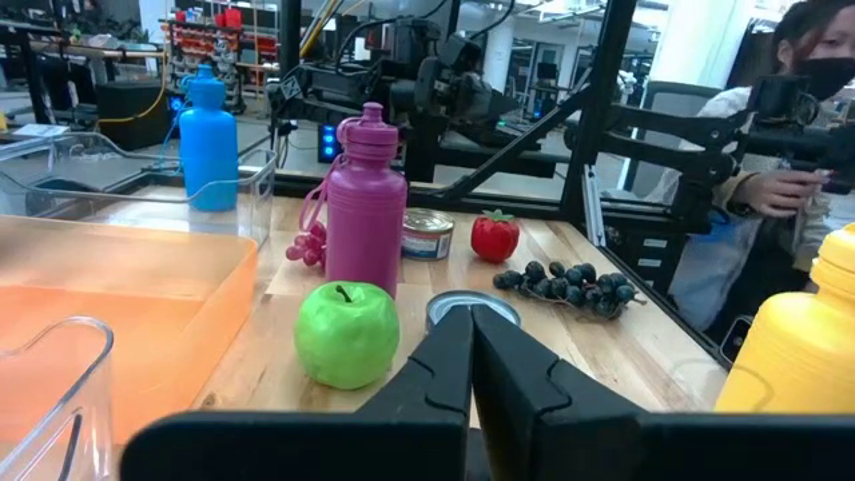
When laying out callouts, which side of the glossy green apple, right or left, is nearer the gripper?

Right

Turn this photo upside down. Is the glossy green apple then to the left or right of the gripper?

Right

